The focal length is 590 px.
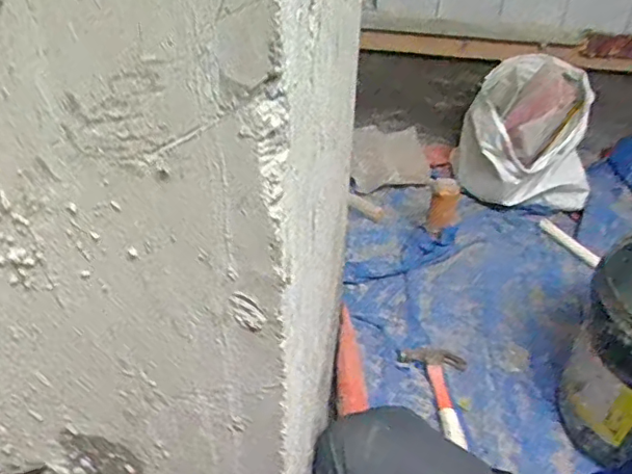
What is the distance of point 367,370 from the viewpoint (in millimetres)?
1077

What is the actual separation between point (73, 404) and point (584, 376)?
88.3 centimetres

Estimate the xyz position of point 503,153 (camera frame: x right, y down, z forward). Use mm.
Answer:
(459, -205, 1434)

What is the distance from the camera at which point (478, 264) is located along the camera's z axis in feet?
4.536

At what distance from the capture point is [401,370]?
1.133m

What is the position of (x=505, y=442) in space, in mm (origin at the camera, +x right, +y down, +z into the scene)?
(335, 362, 1035)

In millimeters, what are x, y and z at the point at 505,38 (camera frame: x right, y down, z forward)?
(499, -521, 1542)

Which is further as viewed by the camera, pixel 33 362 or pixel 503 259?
pixel 503 259

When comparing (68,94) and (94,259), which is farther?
(94,259)

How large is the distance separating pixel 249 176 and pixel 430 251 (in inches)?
44.34

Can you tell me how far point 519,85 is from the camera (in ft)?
5.006

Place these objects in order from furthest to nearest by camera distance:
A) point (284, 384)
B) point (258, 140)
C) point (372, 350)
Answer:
1. point (372, 350)
2. point (284, 384)
3. point (258, 140)

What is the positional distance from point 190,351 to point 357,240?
3.485ft

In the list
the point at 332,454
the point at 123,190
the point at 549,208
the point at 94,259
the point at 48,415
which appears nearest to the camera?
the point at 123,190

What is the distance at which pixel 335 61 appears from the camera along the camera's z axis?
695 millimetres

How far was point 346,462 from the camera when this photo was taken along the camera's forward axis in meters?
0.682

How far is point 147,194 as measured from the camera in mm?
296

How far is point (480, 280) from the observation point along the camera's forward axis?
1.356 m

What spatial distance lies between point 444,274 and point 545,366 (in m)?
0.294

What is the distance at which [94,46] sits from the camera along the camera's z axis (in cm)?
24.7

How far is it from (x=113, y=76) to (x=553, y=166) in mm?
1422

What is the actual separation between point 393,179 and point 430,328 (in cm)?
53.2

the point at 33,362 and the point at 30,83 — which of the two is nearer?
the point at 30,83
